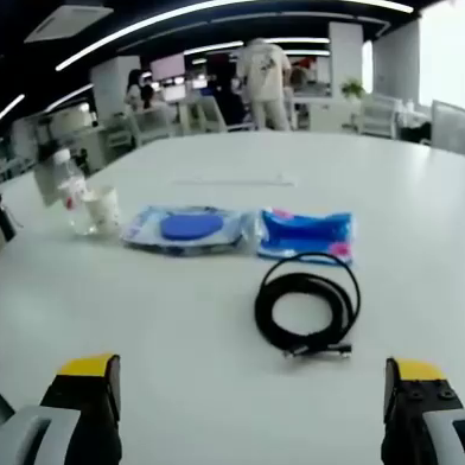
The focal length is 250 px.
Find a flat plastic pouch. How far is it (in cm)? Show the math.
Pixel: (304, 234)
Edge pixels: (264, 233), (352, 236)
Apparent size = sqrt((352 - 264)^2 + (236 - 233)^2) = 88 px
Physical size ≈ 12.6 cm
Depth = focal length * physical size / apparent size = 250 * 12.6 / 88 = 35.8 cm
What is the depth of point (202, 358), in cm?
22.4
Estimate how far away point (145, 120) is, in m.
2.72
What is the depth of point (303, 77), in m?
4.55
